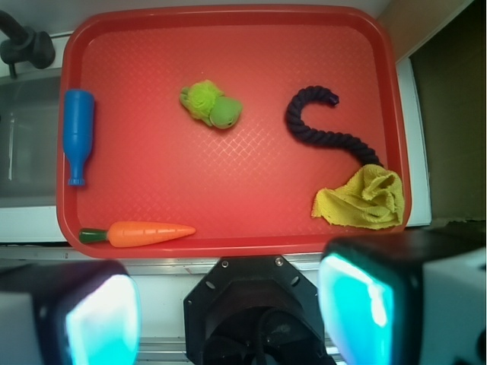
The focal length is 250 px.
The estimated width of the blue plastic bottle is 1.2 inches.
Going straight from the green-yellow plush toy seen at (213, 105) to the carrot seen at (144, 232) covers 6.5 inches.
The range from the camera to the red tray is 12.4 inches.
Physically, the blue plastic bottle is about 4.4 inches in length.
